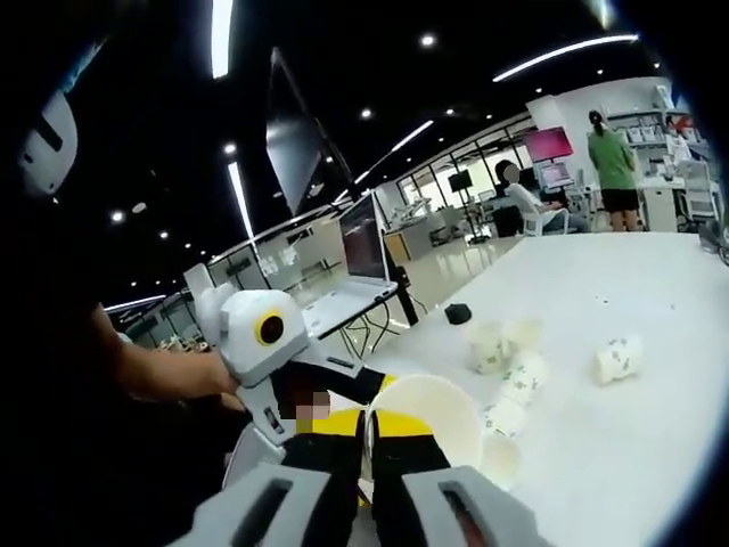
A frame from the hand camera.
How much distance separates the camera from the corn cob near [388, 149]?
not in this picture
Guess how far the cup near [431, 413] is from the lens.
around 0.12 m
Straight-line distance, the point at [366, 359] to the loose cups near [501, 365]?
around 0.37 m
